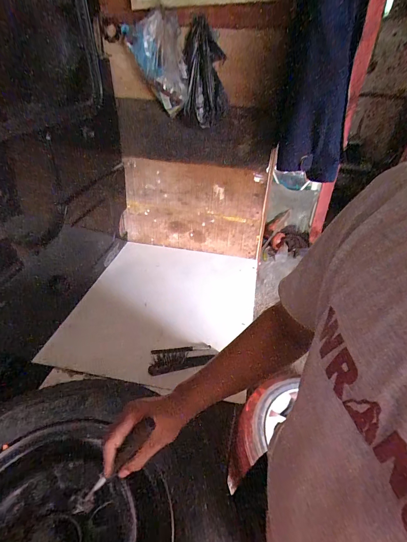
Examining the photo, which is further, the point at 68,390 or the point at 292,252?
the point at 292,252

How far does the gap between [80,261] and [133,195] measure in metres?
0.338

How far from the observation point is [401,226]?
0.748 feet

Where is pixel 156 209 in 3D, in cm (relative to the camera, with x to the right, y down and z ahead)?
(-18.4, -24.1, 115.8)

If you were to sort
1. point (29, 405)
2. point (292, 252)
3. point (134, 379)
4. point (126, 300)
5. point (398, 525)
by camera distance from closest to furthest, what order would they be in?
point (398, 525), point (29, 405), point (134, 379), point (126, 300), point (292, 252)

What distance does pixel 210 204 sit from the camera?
109.7 centimetres

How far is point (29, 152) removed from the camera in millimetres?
722

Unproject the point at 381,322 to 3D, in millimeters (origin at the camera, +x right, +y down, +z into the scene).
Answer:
(126, 37, 211)

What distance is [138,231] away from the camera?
1.237 m

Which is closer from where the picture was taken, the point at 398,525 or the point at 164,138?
the point at 398,525

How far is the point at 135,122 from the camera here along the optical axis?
99.5 cm

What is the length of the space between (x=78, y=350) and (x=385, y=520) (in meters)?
0.763

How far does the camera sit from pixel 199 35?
785 millimetres

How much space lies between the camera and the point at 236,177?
104.5 cm

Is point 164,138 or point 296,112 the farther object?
point 164,138

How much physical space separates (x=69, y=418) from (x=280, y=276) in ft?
6.086

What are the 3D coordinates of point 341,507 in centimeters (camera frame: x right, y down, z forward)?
(10.8, 18.5, 23.1)

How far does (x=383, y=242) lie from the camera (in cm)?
23.4

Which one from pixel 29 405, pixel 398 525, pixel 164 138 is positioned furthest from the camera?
pixel 164 138

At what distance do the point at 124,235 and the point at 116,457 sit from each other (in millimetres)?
972

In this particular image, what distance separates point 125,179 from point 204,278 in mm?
469

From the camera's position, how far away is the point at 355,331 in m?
0.229

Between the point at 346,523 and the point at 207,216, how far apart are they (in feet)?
3.224
